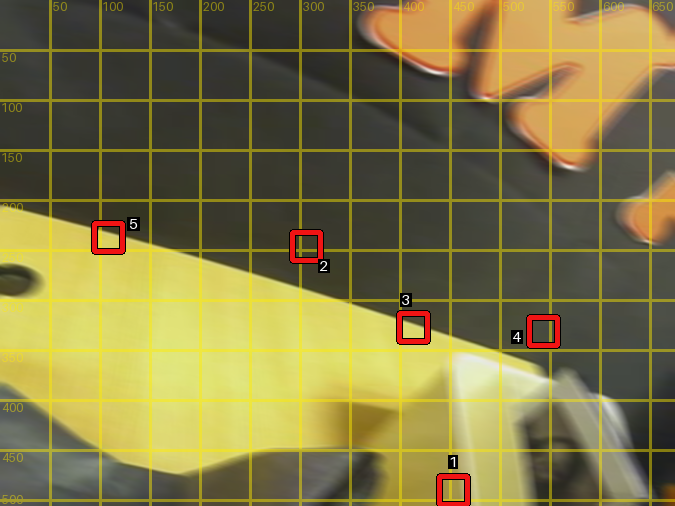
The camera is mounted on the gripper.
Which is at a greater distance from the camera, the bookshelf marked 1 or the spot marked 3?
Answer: spot marked 3
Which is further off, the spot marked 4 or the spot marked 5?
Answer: spot marked 4
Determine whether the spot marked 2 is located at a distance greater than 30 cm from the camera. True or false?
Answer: true
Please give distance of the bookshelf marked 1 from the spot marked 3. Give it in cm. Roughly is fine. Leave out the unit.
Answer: 49
